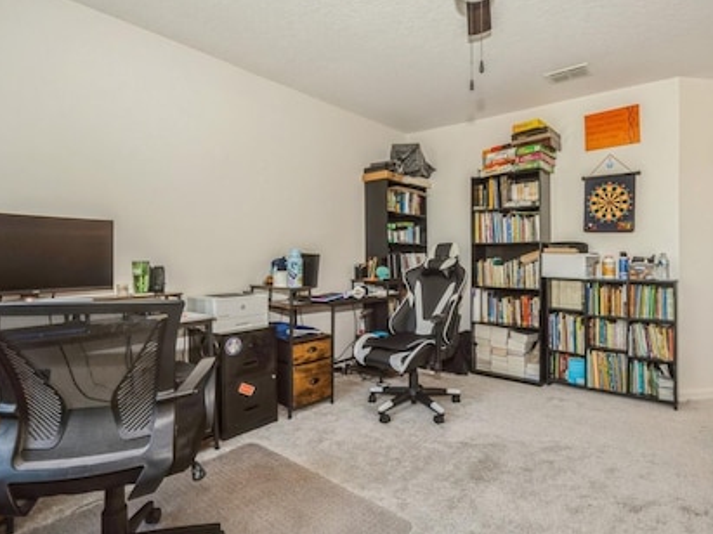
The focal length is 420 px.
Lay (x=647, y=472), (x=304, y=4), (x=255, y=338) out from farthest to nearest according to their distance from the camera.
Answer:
(x=255, y=338), (x=304, y=4), (x=647, y=472)

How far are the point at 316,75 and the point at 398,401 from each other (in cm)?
255

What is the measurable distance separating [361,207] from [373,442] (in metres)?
2.41

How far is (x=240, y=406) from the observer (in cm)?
271

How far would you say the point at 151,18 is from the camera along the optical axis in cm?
263

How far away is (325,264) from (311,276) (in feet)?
1.63

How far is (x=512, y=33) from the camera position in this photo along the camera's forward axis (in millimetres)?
2535

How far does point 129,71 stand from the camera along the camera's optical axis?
2727 millimetres

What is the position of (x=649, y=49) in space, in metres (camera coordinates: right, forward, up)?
(1.99, 2.62, 1.47)

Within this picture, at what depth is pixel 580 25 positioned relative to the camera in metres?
2.40

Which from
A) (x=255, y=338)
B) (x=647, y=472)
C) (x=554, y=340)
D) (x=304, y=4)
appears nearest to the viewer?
(x=647, y=472)

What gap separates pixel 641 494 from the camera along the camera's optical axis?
182 cm

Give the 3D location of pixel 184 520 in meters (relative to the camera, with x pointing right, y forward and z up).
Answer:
(-0.70, 1.84, -1.07)

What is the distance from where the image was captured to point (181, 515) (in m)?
1.88

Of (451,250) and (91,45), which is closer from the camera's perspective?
(91,45)

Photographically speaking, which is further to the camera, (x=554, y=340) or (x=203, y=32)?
(x=554, y=340)

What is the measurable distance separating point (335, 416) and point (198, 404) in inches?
59.4

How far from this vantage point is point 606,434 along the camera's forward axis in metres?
2.46

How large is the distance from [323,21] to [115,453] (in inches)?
95.6

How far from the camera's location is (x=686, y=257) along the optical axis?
306 centimetres

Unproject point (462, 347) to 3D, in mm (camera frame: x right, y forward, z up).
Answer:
(1043, 3919, -771)

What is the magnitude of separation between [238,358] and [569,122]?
3.38 meters

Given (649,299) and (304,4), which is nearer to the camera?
(304,4)
